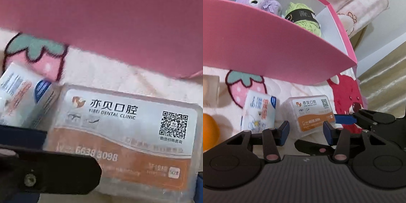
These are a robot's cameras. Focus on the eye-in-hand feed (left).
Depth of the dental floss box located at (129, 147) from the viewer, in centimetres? around 13.2 cm
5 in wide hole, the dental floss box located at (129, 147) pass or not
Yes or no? yes
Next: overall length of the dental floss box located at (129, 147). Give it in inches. around 3.3 in
